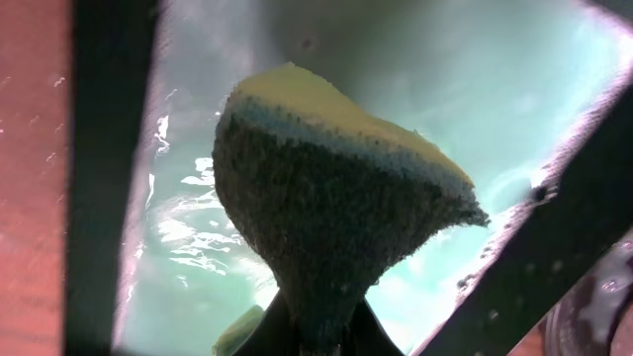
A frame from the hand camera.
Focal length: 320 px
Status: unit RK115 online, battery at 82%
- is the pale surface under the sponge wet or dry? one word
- Wet
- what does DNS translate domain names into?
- IP addresses
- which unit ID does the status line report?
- RK115
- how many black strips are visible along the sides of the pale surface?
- two, left and right
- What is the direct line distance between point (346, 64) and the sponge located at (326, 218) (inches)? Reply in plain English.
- approx 2.9 inches
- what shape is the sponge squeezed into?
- roughly a fan or wedge
